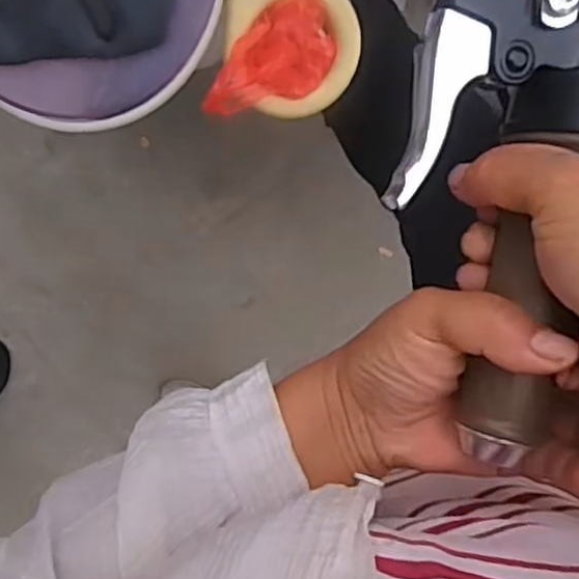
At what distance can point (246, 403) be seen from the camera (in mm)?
325

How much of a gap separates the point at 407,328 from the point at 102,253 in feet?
3.522

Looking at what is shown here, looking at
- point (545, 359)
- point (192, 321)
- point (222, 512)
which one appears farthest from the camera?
point (192, 321)

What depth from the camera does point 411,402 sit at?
305mm

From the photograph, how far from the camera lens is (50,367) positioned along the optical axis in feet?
4.181

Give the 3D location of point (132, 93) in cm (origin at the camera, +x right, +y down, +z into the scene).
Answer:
(-13.9, -17.0, 60.0)

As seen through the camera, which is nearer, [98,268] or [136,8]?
[136,8]

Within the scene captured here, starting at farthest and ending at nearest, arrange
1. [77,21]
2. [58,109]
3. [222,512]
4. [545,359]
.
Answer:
[58,109]
[77,21]
[222,512]
[545,359]

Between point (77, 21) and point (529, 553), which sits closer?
point (529, 553)

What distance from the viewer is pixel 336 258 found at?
54.01 inches

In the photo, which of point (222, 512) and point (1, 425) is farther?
point (1, 425)

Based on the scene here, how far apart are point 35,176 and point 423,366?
1087mm

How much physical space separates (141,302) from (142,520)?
1.057m

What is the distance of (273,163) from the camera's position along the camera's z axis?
1317 millimetres

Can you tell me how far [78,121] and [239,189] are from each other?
71.2cm

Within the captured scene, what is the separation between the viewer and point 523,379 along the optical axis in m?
0.289

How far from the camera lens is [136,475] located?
0.304 m

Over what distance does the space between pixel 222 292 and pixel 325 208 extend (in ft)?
0.825

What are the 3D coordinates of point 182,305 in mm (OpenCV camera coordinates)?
(-216, 33, 1351)

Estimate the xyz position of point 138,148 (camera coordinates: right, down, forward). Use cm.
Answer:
(-27.9, -25.5, 125.1)

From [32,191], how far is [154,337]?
362 millimetres

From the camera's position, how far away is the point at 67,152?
122.9 centimetres

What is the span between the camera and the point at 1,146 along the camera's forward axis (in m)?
1.198
